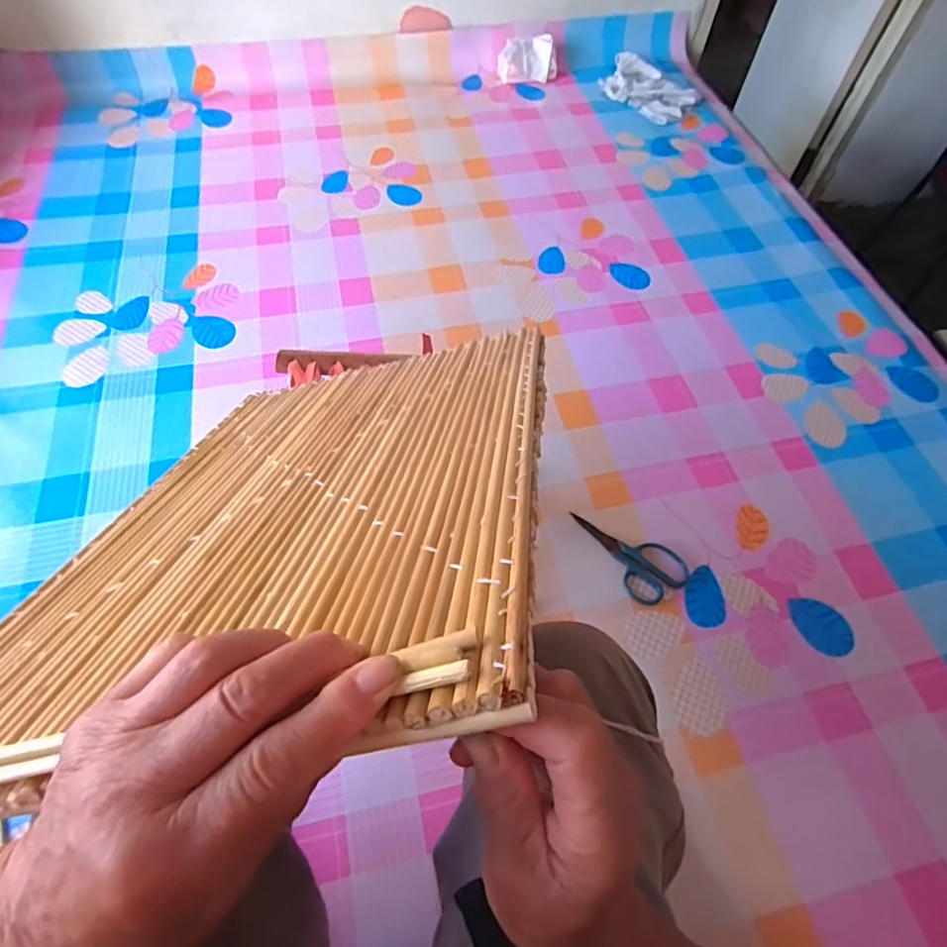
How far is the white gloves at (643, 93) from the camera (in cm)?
144.5
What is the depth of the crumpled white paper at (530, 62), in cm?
145.7
